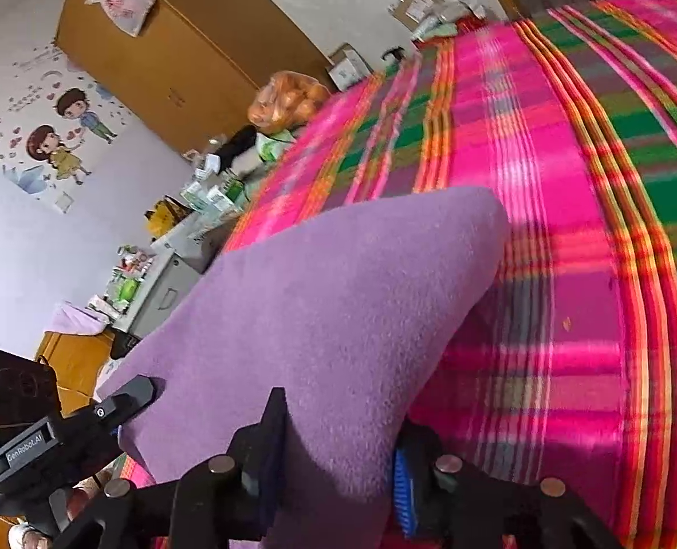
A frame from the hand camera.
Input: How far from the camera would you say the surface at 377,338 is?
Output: approx. 4.2 inches
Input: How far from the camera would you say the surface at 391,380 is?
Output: approx. 3.8 inches
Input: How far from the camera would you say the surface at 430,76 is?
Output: approx. 15.8 inches
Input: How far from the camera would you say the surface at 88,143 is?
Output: approx. 58.0 inches
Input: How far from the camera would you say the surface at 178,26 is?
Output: approx. 42.7 inches
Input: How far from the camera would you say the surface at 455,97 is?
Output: approx. 12.4 inches
